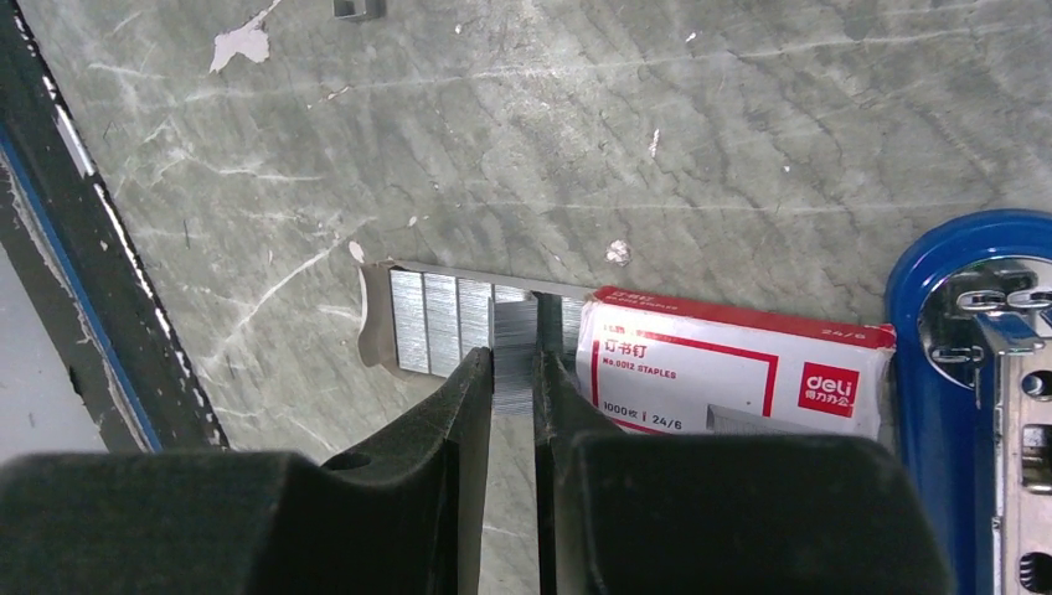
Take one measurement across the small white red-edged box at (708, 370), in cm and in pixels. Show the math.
Actual size ~ 6.5 cm
Endpoints: (578, 352), (880, 394)
Apparent size = sqrt((880 - 578)**2 + (394 - 352)**2) = 305 px
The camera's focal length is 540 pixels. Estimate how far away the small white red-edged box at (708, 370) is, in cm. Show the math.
Distance from the camera = focal length * actual size / apparent size = 540 * 6.5 / 305 = 11.5 cm
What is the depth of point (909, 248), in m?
0.113
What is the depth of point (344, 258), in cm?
19.2
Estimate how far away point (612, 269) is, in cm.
14.7
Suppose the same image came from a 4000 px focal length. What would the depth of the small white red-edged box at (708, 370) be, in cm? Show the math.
Distance from the camera = focal length * actual size / apparent size = 4000 * 6.5 / 305 = 85.2 cm
